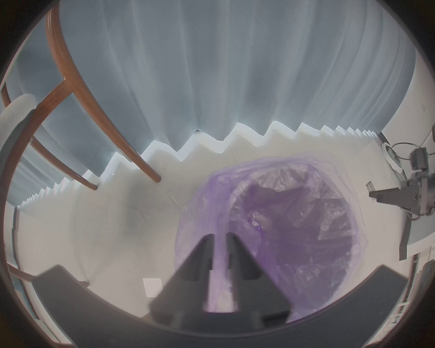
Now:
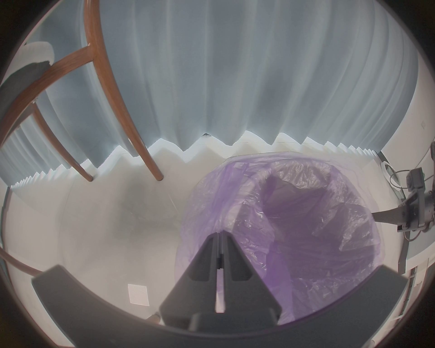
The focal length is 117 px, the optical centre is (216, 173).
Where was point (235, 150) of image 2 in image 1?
[228, 144]
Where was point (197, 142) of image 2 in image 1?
[189, 140]
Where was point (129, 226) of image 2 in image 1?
[135, 227]
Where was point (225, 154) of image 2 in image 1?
[217, 149]
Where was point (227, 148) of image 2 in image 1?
[219, 143]
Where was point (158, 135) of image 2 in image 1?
[151, 138]
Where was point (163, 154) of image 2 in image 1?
[159, 155]
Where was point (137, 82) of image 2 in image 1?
[122, 92]
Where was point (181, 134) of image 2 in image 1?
[172, 136]
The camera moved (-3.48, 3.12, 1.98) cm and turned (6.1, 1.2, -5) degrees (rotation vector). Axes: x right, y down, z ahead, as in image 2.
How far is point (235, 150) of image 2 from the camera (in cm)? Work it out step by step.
Match in image 1: (228, 144)
Lens distortion: small
Corrected for the turn = (228, 144) rotated by (-6.1, -1.2, 5) degrees = (227, 158)
Disparity in x = 227 - 235 = -8 px, too small to triangulate
Depth by eye ~ 51.6 cm
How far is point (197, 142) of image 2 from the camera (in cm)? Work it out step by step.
Match in image 1: (189, 140)
Lens distortion: small
Corrected for the turn = (189, 140) rotated by (-6.1, -1.2, 5) degrees = (190, 151)
Disparity in y = 151 - 142 = 9 px, too small to triangulate
Depth by eye ~ 53.4 cm
